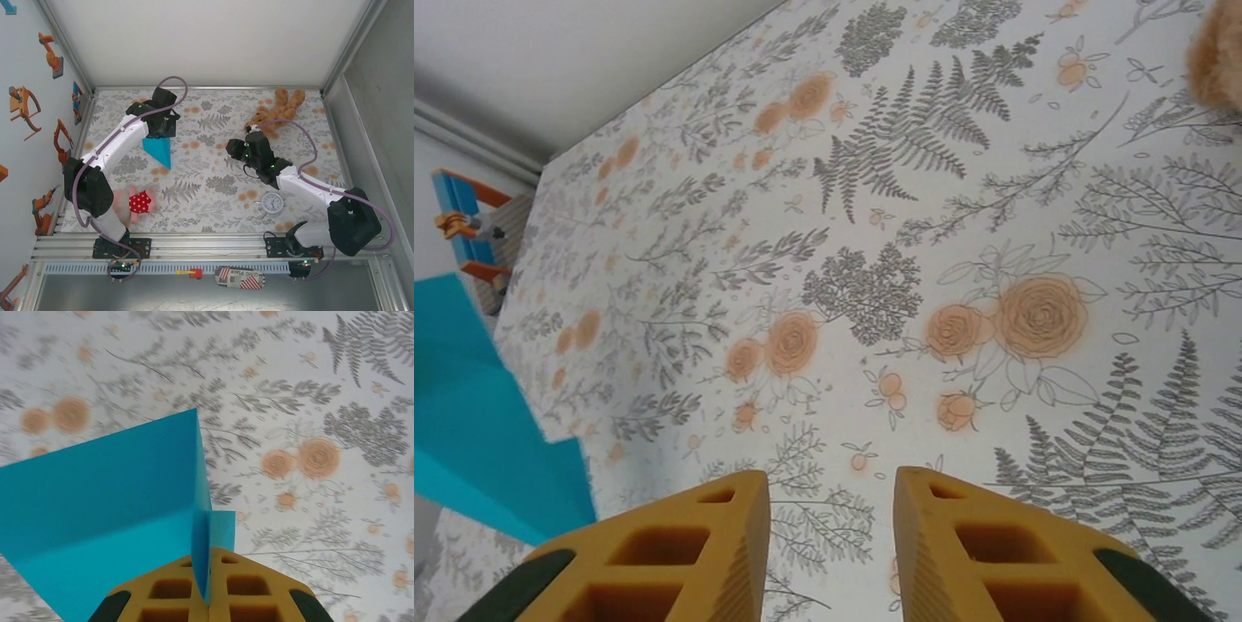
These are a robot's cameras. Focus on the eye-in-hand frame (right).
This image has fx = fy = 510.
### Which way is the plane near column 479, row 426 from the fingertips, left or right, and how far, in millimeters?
187 mm to the left

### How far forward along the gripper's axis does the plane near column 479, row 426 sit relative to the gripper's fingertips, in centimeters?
14.5 cm

